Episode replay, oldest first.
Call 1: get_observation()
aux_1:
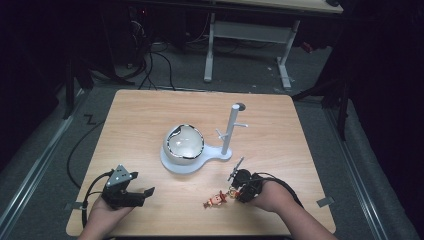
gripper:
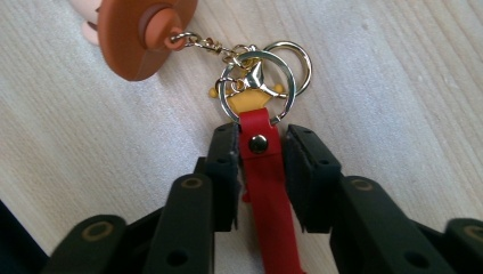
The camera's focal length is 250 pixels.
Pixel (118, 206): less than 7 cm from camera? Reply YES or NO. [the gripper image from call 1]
NO.
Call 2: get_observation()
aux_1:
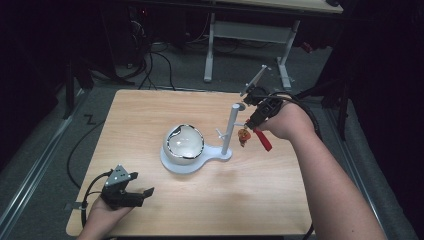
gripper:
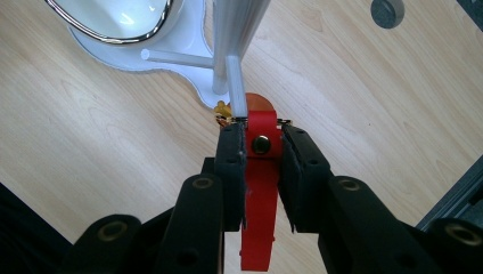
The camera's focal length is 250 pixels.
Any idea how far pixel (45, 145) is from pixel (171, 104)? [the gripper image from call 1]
About 6.3 cm.
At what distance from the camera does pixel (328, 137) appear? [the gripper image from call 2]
About 34.2 cm.
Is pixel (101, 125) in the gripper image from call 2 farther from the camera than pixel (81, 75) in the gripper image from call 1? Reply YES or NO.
YES.
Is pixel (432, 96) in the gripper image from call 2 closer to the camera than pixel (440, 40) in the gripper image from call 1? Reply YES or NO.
NO.
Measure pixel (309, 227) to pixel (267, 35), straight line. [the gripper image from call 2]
About 29.5 cm.
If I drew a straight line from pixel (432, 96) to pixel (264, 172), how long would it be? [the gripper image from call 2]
About 37.7 cm.
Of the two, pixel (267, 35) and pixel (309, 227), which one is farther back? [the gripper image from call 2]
Pixel (267, 35).
